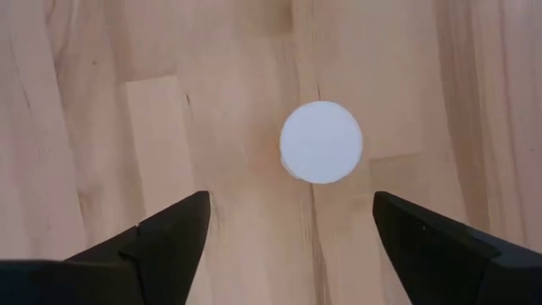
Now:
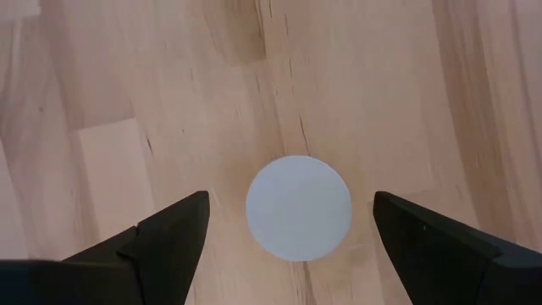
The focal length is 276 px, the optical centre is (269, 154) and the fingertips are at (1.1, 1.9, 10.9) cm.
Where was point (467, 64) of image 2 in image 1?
[459, 48]
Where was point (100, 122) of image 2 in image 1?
[146, 77]
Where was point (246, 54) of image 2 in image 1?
[276, 26]
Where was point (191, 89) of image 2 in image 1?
[227, 53]
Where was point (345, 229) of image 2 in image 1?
[350, 167]
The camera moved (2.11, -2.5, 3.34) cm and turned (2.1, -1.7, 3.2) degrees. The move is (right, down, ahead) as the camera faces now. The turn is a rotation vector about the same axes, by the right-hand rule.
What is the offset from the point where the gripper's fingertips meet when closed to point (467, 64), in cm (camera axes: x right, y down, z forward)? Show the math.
In image 1: (459, 48)
Lens distortion: small, but the point shifts too little to triangulate reliably
Depth by eye ≈ 17.9 cm
Right of the camera ≈ 13.1 cm
Down from the camera ≈ -5.9 cm
Offset = (right, down, depth) - fingertips = (13.1, -5.9, 17.9) - (1.1, 1.9, 10.9) = (12.0, -7.8, 7.0) cm
Between the fingers? no
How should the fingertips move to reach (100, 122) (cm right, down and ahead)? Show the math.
In image 1: (146, 77)
Lens distortion: small
With the camera's turn undone = (146, 77) rotated by (-2.1, 1.7, -3.2) degrees = (153, 95)
Disparity in x = 153 - 100 = 53 px
Pixels from centre = 153 - 269 = -116 px
Depth = (focal length × move right - pixels from centre × move ahead) / disparity = (276 × 2.11 - (-116) × 3.34) / 53 = (582.36 - (-387.44)) / 53 = 969.8 / 53 = 18.3 cm
Right of the camera = (x - centre x) × depth / focal length = (100 - 269) × 18.3 / 276 = -11.2 cm
Down from the camera = (y - centre y) × depth / focal length = (122 - 154) × 18.3 / 276 = -2.1 cm
Offset = (right, down, depth) - fingertips = (-11.2, -2.1, 18.3) - (1.1, 1.9, 10.9) = (-12.3, -4.0, 7.4) cm
Between the fingers? no
